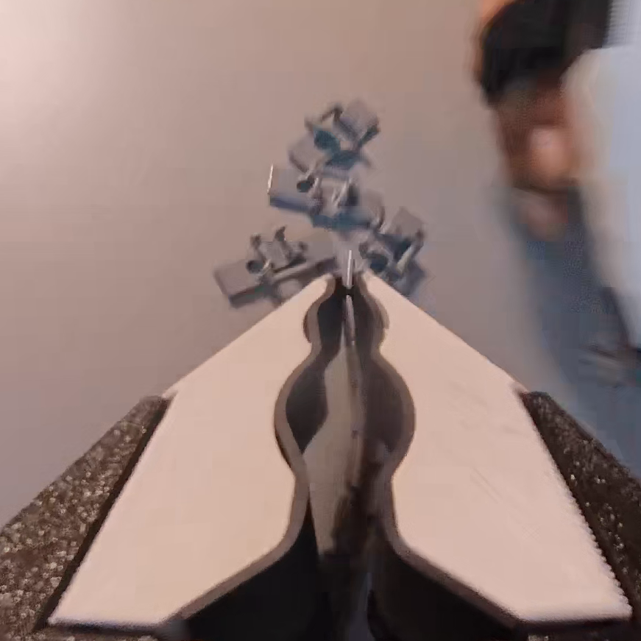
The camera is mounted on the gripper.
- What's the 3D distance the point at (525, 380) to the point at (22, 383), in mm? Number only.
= 151
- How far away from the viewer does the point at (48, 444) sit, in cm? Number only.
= 14.9
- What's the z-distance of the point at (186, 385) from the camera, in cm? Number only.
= 9.9
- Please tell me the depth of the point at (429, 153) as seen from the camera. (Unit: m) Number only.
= 0.222
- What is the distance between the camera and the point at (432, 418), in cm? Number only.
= 9.1
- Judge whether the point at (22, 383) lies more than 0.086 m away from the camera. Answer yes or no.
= yes
